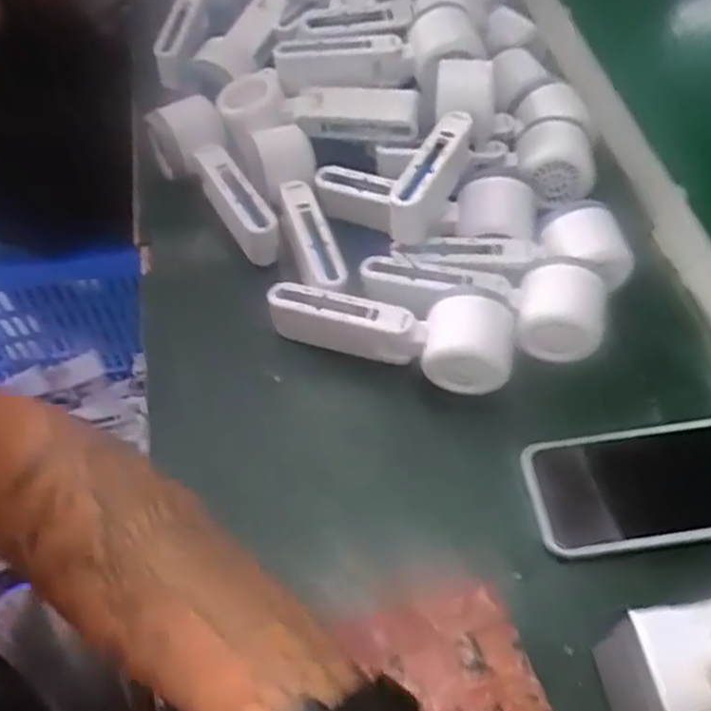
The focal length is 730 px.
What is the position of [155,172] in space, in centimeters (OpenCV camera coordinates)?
(-16.4, -15.0, 60.0)

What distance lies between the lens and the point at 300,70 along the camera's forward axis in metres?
0.569

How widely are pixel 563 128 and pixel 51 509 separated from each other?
43.8cm

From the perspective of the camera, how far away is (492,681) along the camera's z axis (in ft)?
1.187

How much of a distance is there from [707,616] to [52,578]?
0.964 feet

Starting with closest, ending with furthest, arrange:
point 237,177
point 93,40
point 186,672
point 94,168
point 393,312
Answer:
point 186,672, point 393,312, point 237,177, point 93,40, point 94,168

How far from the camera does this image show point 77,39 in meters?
0.658

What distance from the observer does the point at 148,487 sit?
0.315 metres

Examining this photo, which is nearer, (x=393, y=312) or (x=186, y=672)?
(x=186, y=672)

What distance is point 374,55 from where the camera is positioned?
21.93 inches

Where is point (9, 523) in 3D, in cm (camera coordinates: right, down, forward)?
(-14.7, 7.1, 30.7)

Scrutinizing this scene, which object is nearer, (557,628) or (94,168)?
(557,628)

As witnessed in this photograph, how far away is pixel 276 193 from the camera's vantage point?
1.816ft

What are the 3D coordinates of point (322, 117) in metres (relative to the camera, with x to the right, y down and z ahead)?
(-0.025, -0.182, 0.561)

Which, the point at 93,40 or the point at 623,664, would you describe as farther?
the point at 93,40

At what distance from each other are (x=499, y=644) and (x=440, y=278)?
24.1 cm

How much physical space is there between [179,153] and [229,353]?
0.550ft

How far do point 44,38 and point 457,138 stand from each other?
0.414m

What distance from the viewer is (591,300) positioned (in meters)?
0.497

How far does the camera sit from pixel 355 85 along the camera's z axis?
572 millimetres

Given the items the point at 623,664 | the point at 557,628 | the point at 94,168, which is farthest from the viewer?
the point at 94,168

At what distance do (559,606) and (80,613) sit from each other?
0.878 ft

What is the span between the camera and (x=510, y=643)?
14.66 inches
